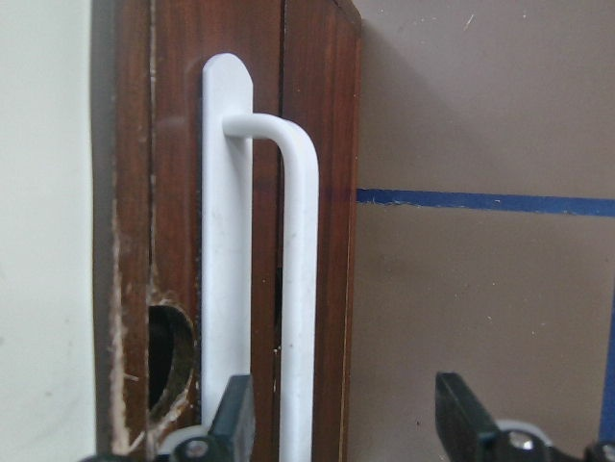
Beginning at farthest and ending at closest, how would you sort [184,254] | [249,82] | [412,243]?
[412,243]
[249,82]
[184,254]

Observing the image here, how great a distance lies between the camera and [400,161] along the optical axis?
0.296 m

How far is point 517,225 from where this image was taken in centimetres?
27.0

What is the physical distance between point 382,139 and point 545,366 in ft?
0.572

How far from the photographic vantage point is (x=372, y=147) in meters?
0.304

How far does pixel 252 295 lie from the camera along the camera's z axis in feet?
0.617

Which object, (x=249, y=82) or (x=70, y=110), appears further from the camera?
(x=249, y=82)

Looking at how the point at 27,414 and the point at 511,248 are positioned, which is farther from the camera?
the point at 511,248

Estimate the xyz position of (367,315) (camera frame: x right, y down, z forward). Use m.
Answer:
(0.038, 0.061, 0.312)

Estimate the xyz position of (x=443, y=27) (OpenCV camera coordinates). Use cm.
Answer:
(8.2, -12.6, 27.9)

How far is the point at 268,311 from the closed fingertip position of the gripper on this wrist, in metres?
0.056

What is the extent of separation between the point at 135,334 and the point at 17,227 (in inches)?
1.68

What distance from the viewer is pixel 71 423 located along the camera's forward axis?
0.121 m

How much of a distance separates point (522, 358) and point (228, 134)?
0.745ft

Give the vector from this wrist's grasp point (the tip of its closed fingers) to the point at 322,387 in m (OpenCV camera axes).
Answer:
(-0.005, 0.038, 0.114)

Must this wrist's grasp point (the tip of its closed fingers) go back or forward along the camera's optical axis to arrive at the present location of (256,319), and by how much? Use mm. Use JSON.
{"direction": "forward", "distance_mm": 33}

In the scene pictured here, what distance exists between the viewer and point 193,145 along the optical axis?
0.148 m

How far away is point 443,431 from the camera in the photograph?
0.484 feet

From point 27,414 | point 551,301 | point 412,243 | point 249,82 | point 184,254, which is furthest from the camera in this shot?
point 412,243

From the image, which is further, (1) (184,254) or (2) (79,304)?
(1) (184,254)

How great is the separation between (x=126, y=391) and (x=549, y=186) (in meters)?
0.245

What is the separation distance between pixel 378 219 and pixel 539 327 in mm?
119

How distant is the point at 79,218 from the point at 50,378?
43 mm

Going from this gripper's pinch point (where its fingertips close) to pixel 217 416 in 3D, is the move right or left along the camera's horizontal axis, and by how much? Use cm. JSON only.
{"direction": "left", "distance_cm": 3.8}

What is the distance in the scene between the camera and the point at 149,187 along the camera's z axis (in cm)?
13.1

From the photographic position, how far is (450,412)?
0.139 m

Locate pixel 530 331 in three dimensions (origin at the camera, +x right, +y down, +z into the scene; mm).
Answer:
(133, 63, 270)
